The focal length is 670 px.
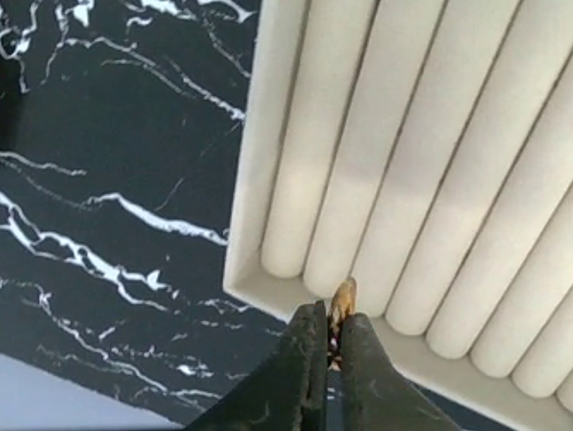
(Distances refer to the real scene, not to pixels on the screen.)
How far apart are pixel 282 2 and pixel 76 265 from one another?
0.642ft

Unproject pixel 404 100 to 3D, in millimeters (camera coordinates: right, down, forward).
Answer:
(30, -29, 170)

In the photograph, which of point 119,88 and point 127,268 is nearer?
point 119,88

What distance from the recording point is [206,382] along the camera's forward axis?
32.3cm

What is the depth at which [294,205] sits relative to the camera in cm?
20.6

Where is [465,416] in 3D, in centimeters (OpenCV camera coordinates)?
(2.4, 2.6, 8.5)

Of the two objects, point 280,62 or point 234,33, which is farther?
point 234,33

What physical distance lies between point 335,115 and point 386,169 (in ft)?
0.067

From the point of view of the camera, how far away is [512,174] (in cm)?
16.8

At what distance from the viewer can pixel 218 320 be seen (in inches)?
11.34

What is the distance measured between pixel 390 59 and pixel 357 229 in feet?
0.186

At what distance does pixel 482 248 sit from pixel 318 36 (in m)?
0.074

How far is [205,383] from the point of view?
12.78 inches

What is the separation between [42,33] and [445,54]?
5.62 inches

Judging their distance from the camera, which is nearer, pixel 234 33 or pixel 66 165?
pixel 234 33

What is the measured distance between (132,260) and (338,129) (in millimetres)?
137

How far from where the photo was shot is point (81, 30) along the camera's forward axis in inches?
8.85

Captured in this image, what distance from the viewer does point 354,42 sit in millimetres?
167

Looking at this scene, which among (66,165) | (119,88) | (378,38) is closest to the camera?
(378,38)

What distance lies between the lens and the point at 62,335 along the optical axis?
1.172 ft

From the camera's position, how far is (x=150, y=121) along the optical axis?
235 millimetres

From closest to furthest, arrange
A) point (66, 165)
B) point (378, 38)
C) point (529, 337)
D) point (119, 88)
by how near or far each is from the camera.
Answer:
point (378, 38)
point (529, 337)
point (119, 88)
point (66, 165)

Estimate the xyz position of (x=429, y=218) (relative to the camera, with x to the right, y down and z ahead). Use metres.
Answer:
(0.041, 0.001, 0.188)
